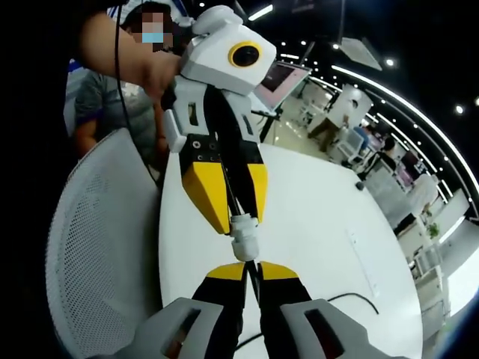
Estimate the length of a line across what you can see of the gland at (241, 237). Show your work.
Actual size ≈ 1.6 cm
Endpoints: (233, 238), (257, 237)
Size in the image = sqrt((257 - 233)^2 + (238 - 237)^2) = 24 px
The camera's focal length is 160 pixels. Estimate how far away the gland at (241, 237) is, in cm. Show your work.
Distance = focal length * actual size / size in the image = 160 * 1.6 / 24 = 10.7 cm
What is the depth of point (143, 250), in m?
0.230
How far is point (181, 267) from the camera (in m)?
0.236
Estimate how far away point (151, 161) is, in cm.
74.0
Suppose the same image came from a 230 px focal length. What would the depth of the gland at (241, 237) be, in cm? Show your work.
Distance = focal length * actual size / size in the image = 230 * 1.6 / 24 = 15.3 cm
